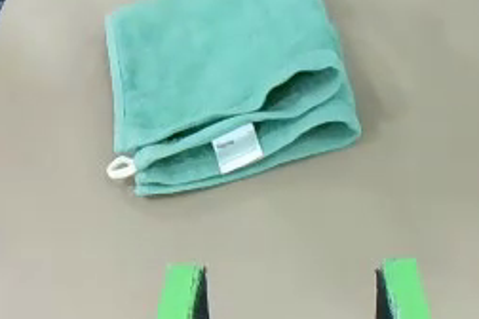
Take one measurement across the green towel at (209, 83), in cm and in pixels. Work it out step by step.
Actual span ≈ 16.8 cm
Endpoints: (115, 110), (338, 47)
Span in the image = √((338 − 115)² + (110 − 47)²) = 232 px
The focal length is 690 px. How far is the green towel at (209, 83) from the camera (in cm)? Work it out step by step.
Distance = focal length × actual span / span in the image = 690 × 16.8 / 232 = 50.0 cm
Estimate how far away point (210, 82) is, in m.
0.504
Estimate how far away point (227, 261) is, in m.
0.439
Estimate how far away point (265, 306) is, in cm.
41.8
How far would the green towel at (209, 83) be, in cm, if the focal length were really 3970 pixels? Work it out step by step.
Distance = focal length × actual span / span in the image = 3970 × 16.8 / 232 = 287.5 cm
